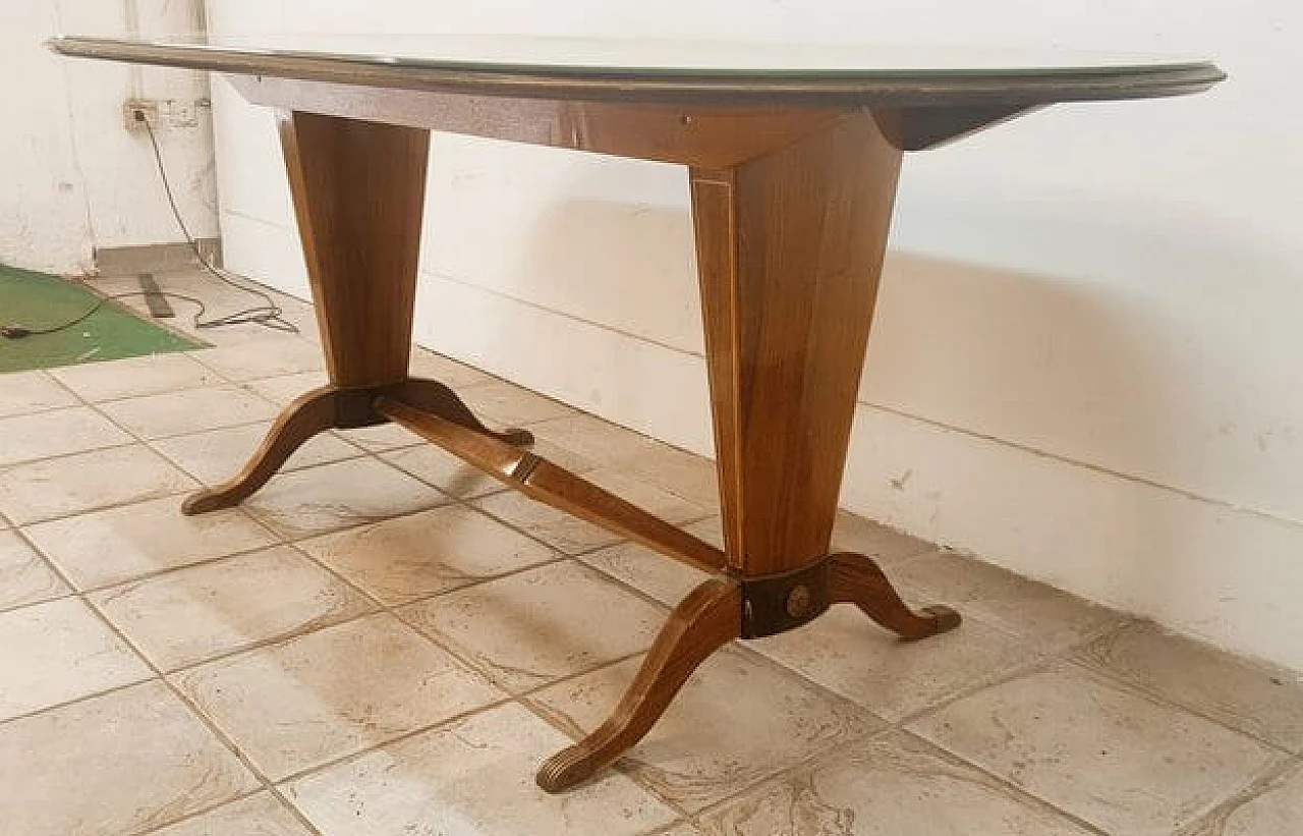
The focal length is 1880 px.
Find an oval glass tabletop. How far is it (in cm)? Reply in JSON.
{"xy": [688, 70], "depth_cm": 213.0}
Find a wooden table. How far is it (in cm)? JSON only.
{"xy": [753, 274], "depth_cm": 250.1}
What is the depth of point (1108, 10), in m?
3.056
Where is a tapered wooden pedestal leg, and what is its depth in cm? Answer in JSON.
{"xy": [778, 399], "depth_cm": 261.0}
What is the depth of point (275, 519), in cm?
352.9
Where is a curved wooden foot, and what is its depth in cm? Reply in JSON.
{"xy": [655, 682], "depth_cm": 266.4}
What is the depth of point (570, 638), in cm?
305.0
